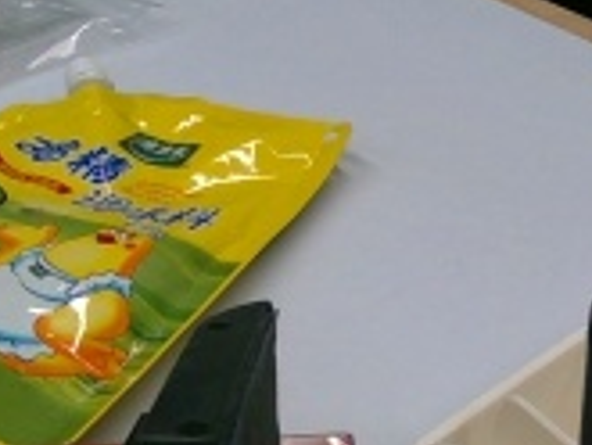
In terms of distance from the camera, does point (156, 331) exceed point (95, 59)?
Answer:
No
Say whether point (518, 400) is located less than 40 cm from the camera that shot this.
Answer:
Yes
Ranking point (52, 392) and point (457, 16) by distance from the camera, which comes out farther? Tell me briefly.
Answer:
Point (457, 16) is more distant.
